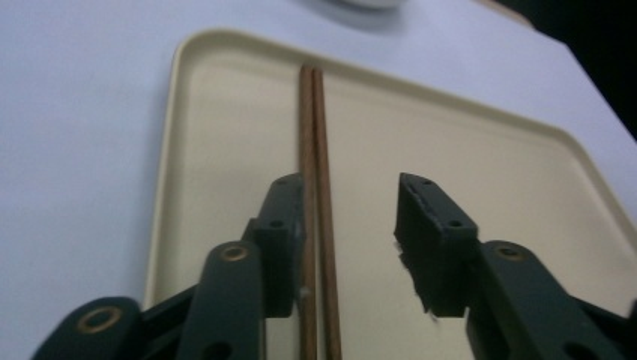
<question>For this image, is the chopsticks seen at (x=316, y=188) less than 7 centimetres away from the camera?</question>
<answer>no</answer>
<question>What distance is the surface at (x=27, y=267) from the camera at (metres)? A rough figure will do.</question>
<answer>0.11</answer>
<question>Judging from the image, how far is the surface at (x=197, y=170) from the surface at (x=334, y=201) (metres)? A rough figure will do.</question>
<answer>0.07</answer>
